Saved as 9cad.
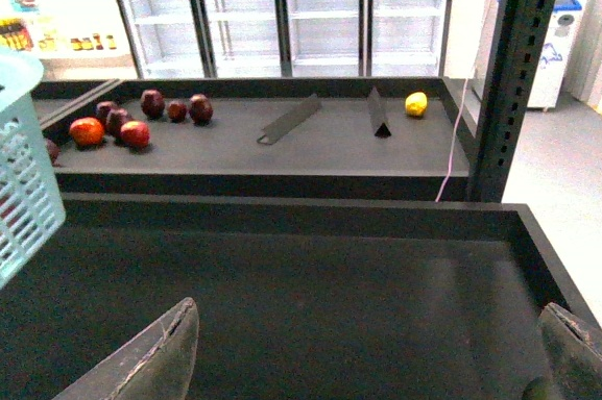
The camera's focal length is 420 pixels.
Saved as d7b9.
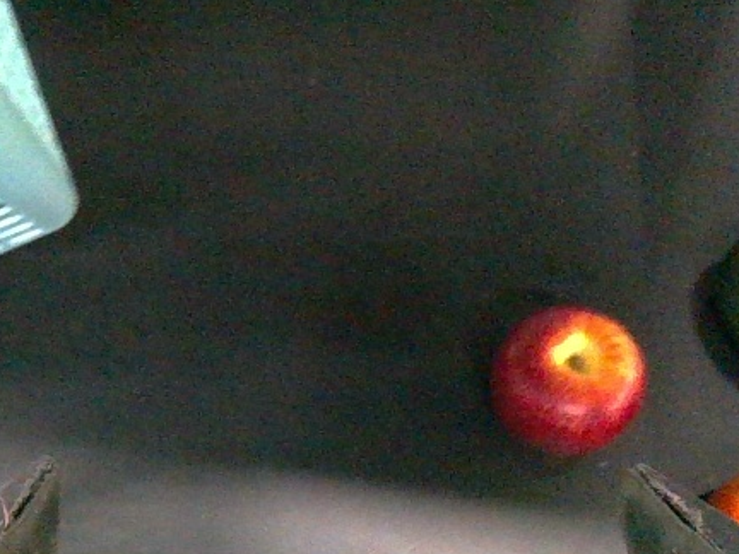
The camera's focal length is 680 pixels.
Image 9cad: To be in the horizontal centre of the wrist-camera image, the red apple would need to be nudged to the right.
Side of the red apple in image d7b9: right.
